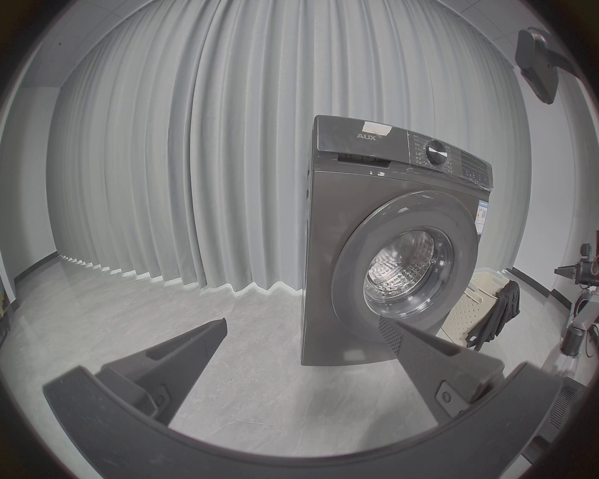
### how far away is the spot at (x=386, y=236) from the camera in this shot
No need to be exact.
Depth: 0.35 metres.

### Which is closest to the camera between the surface at (x=227, y=348) and the surface at (x=288, y=298)?
I'd say the surface at (x=227, y=348).

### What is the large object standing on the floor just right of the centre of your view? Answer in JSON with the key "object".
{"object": "front-loading washing machine"}

### From the camera, how far is the surface at (x=236, y=355)? No need to be exact.
0.59 metres, roughly.

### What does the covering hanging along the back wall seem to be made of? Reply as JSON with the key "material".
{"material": "fabric"}

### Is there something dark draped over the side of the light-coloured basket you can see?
Yes, there is.

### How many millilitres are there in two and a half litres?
2,500 millilitres

